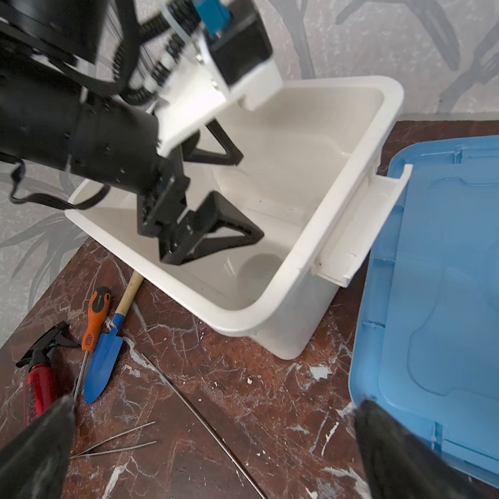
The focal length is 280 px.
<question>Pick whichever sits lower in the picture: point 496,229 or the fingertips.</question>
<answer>The fingertips.</answer>
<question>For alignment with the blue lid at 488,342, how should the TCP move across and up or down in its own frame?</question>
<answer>24.6cm to the right, then 8.9cm down.</answer>
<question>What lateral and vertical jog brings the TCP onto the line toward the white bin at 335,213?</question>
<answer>8.5cm to the right, then 2.5cm up.</answer>
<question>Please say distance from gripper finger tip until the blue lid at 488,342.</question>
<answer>28.9cm.</answer>
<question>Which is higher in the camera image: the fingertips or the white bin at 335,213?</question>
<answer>The white bin at 335,213.</answer>
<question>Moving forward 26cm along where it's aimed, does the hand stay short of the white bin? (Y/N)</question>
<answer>N.</answer>
